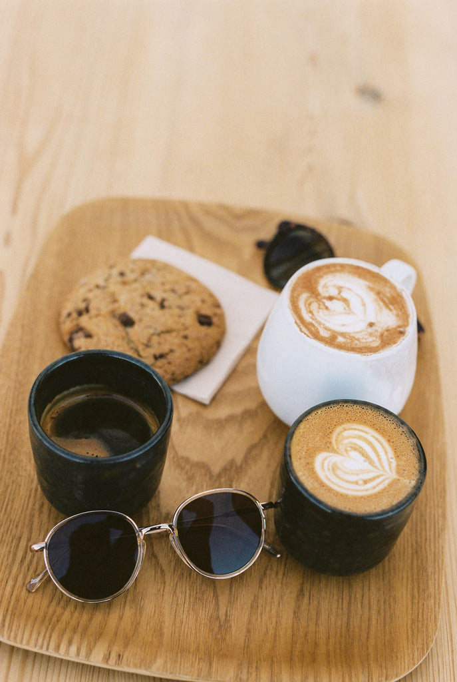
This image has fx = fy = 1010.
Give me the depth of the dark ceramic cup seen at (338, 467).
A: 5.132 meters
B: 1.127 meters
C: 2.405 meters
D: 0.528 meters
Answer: D
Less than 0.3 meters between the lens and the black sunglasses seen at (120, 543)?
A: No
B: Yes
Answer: A
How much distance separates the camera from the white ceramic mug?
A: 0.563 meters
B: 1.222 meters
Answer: A
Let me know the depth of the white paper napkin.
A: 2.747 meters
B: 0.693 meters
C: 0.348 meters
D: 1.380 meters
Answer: B
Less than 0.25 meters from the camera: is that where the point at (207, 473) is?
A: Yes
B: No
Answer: B
